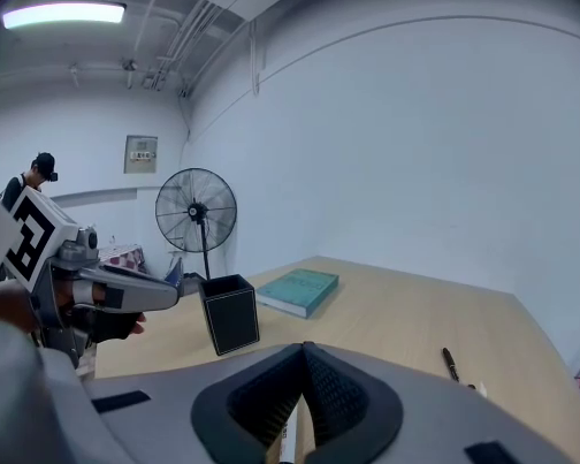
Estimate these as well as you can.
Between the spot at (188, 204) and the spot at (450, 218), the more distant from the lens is the spot at (188, 204).
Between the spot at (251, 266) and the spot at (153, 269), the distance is 6.2 ft.
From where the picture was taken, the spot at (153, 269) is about 7.3 ft away.
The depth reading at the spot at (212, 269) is 6.7 ft.
